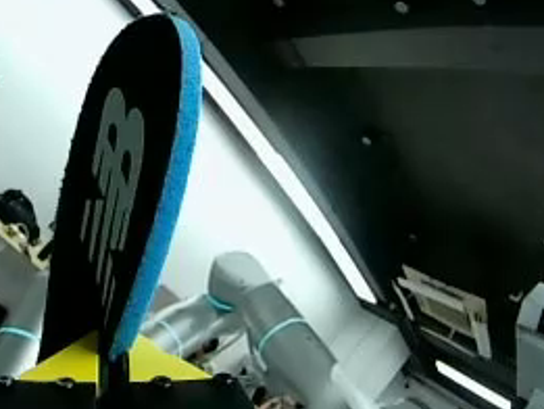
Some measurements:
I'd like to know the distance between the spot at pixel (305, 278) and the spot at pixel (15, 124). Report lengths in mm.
Close to 3200mm.

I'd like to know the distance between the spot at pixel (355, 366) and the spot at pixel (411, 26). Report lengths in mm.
Close to 4140mm.

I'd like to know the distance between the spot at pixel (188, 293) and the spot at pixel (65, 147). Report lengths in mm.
Close to 1659mm.

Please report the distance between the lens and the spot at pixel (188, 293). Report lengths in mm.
Looks like 3755mm.

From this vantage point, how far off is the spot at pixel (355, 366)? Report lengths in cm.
About 515.3cm from the camera.

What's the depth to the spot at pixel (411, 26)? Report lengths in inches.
It's 84.7in away.

